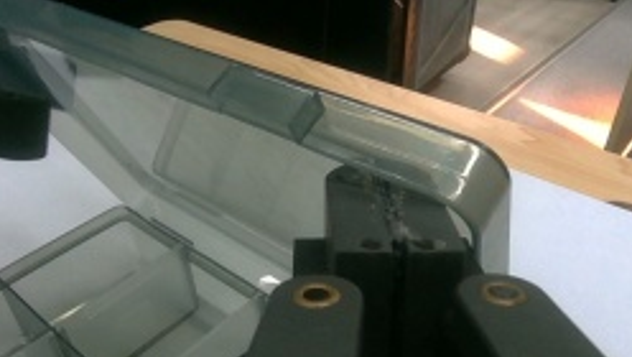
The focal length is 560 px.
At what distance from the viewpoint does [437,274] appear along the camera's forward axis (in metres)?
0.080

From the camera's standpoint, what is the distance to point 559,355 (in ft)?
0.197

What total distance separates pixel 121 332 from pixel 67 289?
40 mm

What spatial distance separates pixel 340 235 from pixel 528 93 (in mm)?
2106

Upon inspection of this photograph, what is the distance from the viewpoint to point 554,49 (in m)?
2.352

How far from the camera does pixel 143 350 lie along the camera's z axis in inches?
9.85

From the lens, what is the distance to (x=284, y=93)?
0.352ft

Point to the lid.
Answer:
(215, 133)

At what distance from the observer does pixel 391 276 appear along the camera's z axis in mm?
81

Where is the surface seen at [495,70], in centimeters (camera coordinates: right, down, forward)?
(70.8, -42.4, 219.7)

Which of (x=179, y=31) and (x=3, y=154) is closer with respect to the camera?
(x=3, y=154)

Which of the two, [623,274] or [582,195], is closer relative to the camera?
[623,274]

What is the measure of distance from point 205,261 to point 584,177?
29.2 centimetres

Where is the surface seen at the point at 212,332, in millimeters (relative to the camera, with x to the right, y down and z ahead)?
(-39, 58, 206)

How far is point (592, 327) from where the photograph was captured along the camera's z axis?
0.256 meters

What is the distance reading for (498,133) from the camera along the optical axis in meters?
0.453

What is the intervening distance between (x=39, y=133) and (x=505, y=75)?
2.150 metres

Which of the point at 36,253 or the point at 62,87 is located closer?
the point at 62,87
